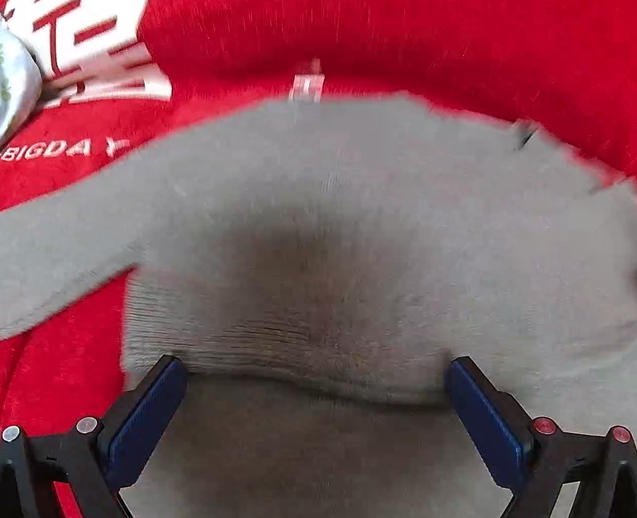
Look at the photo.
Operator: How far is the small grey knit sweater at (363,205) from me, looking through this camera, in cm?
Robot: 17.2
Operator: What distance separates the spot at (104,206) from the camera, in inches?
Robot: 6.9
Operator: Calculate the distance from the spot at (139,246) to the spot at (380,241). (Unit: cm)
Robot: 12.6
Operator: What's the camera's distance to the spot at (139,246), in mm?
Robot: 147
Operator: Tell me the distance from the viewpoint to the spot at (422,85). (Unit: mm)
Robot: 276
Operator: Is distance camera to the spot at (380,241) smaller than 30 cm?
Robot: Yes.
